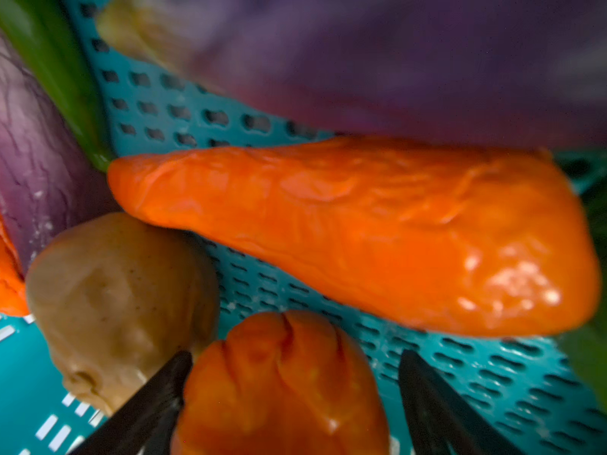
If you rotated the image a full 360 degrees, which side of the orange-red ribbed tomato at pixel column 282, row 386 would the potato at pixel column 117, row 291 be on, right or left? left
Moving straight from the camera at a steady speed, which of the long orange vegetable at pixel column 361, row 236 or the purple eggplant at pixel column 30, row 157 would be reached sooner? the long orange vegetable
For someone facing the lens head-on, which arm, left or right, could reach the potato at pixel column 117, row 291 without crossing their body? right
Scanning upward from the bottom edge of the image, which of the long orange vegetable at pixel column 361, row 236 or the orange-red ribbed tomato at pixel column 282, row 386 do you hit last? the long orange vegetable
Scanning the image column by column from left to right, which do you reach first, the purple eggplant at pixel column 30, row 157 or the long orange vegetable at pixel column 361, row 236? the purple eggplant
With the photo rotated by one half turn, is the purple eggplant at pixel column 30, row 157 to the right or left of the orange-red ribbed tomato at pixel column 282, row 386? right
